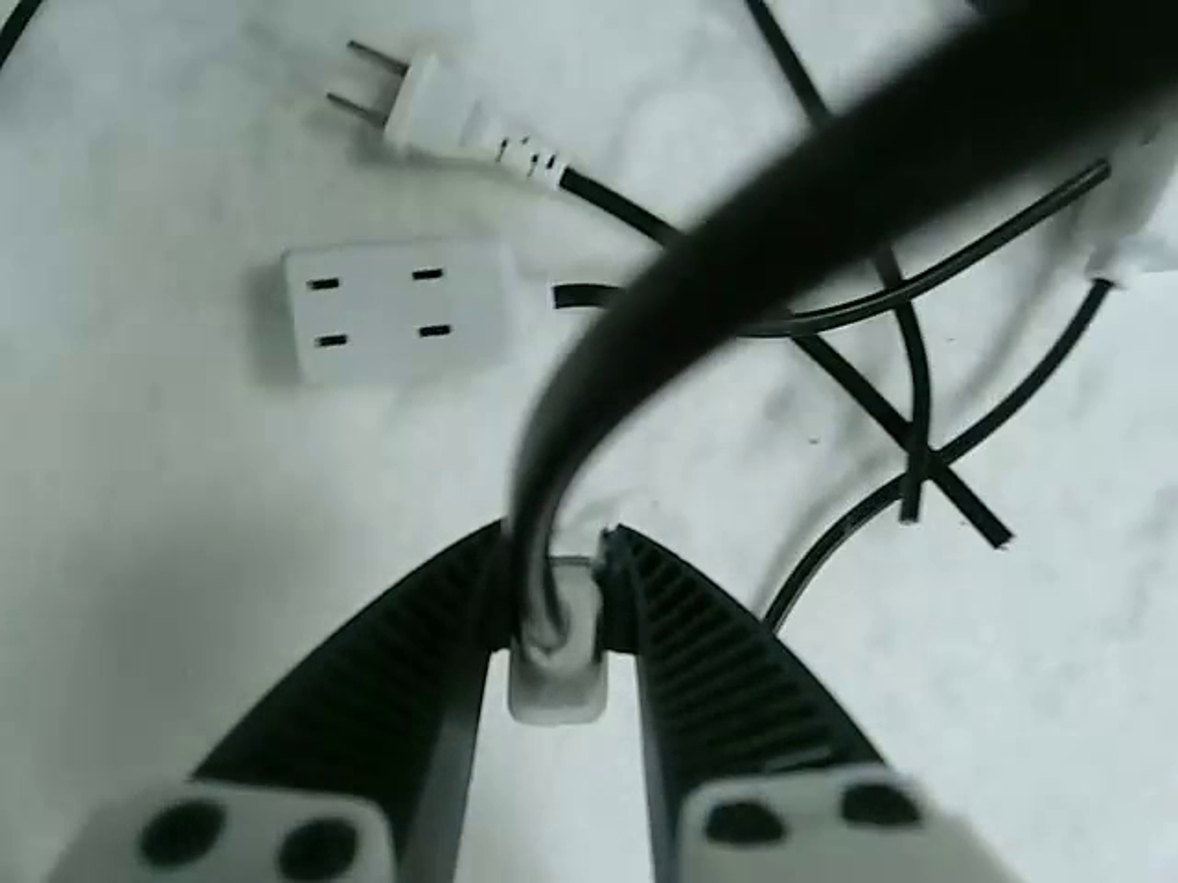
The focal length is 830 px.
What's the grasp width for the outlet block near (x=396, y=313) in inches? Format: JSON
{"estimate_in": 1.3}

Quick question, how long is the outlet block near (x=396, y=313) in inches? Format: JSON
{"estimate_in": 1.9}

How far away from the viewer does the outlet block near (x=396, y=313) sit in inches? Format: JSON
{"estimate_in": 7.5}

